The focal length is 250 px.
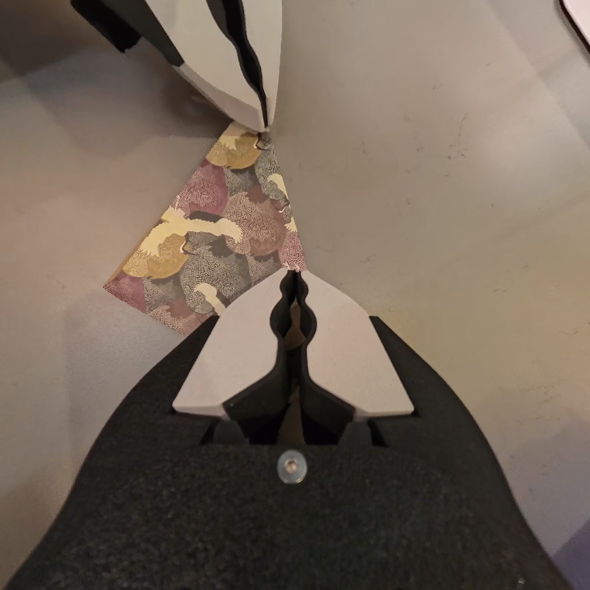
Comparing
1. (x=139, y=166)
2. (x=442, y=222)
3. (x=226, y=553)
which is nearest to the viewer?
(x=226, y=553)

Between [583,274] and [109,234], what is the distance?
1.001 feet

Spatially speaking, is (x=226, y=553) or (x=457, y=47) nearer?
(x=226, y=553)

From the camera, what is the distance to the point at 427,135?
174 mm

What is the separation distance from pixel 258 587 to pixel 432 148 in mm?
223

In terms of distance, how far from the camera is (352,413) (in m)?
0.06

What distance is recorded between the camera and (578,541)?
14.2 centimetres

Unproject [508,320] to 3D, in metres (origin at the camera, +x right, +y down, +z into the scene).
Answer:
(0.138, 0.016, 0.159)

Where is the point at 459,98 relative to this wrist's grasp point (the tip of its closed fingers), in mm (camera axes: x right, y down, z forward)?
(122, -134, 40)

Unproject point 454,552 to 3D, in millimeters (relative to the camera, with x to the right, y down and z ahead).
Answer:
(25, 41, 40)

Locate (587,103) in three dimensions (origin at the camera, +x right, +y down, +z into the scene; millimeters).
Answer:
(236, -155, 200)

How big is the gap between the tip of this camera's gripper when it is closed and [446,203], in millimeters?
118

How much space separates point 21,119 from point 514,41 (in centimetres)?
35.1

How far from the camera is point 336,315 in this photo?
0.311 ft

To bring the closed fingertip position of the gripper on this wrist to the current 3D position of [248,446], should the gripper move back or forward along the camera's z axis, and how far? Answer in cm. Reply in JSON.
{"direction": "back", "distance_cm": 9.1}

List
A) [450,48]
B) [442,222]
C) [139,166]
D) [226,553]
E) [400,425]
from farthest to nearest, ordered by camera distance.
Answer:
[450,48]
[442,222]
[139,166]
[400,425]
[226,553]

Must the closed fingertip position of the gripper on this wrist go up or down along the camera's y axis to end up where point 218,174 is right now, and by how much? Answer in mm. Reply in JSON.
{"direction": "up", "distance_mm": 62}

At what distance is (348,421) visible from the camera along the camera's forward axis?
6.5cm

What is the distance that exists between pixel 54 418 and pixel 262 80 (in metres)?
0.20

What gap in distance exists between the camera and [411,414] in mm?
63

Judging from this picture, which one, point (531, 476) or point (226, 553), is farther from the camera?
point (531, 476)

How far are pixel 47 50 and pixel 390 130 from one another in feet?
0.70

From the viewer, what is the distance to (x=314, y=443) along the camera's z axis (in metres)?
0.13

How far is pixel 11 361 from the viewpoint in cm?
11.9

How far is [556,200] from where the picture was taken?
180 mm

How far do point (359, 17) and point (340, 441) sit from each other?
271 mm
